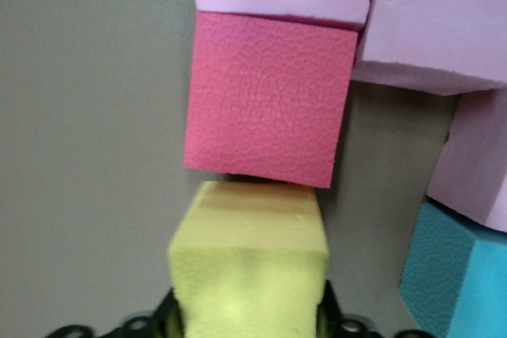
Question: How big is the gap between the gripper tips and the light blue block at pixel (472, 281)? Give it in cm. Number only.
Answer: 9.9

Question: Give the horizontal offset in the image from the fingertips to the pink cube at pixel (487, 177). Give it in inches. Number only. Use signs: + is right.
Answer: +3.9

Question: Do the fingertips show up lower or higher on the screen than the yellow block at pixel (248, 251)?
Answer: Lower

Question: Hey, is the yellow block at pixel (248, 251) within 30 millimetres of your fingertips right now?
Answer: No

